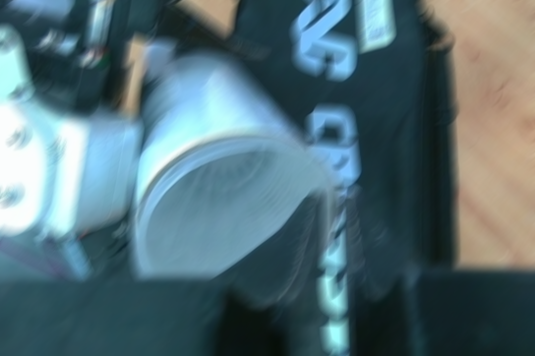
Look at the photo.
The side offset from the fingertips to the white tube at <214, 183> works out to 43 millimeters to the left.
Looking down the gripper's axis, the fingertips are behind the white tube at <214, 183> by 21 millimeters.
